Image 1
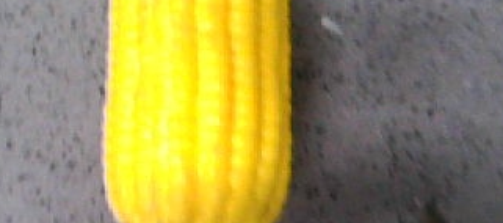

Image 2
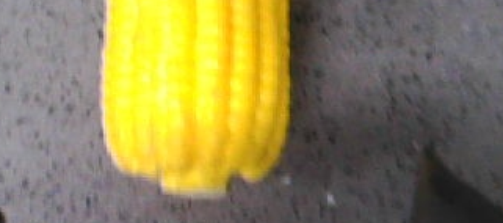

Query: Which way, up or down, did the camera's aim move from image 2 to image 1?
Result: up
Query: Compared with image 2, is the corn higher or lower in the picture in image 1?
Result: lower
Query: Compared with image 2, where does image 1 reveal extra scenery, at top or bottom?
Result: top
